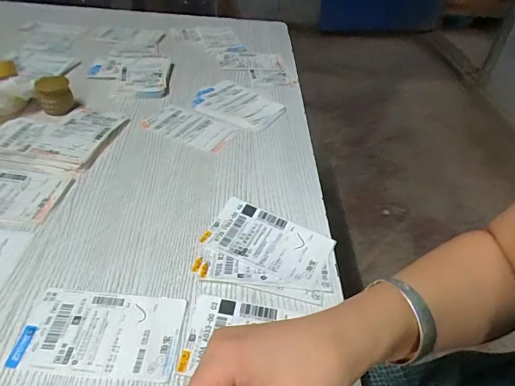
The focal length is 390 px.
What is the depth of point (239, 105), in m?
0.634
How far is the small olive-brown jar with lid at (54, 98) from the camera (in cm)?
57.6
